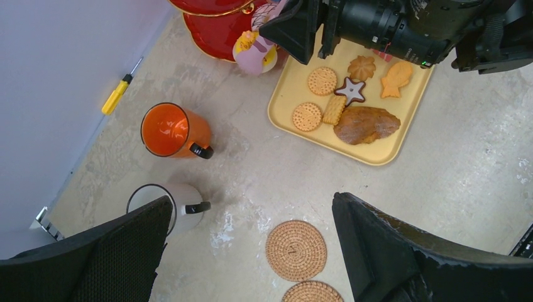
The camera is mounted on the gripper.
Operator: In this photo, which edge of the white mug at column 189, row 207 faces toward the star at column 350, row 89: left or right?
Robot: right
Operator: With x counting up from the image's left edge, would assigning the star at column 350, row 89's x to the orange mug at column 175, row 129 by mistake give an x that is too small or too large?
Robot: too large
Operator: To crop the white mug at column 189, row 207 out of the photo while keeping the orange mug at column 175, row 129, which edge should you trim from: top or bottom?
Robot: bottom
